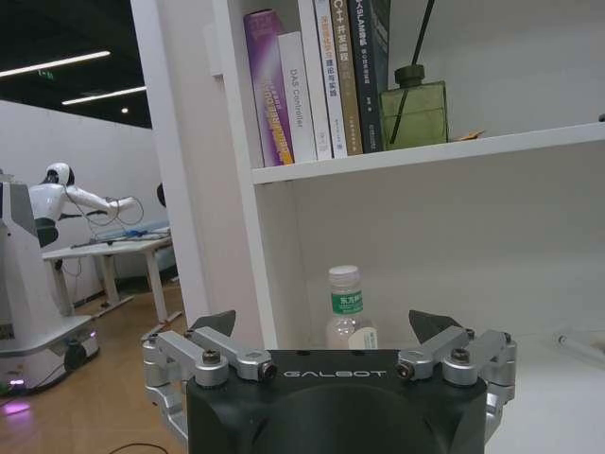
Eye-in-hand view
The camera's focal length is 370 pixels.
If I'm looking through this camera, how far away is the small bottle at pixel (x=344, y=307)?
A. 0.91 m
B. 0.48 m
B. 0.48 m
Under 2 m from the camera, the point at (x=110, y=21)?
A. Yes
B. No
B. No
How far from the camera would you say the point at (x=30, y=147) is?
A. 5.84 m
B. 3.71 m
B. 3.71 m
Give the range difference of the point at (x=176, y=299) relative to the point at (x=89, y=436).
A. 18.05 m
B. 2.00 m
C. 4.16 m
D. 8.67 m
B. 2.00 m
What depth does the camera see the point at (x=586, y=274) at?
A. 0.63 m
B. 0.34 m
A. 0.63 m
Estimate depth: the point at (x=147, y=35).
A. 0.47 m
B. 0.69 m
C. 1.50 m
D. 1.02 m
B. 0.69 m
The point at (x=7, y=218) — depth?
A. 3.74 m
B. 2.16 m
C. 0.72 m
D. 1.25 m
B. 2.16 m
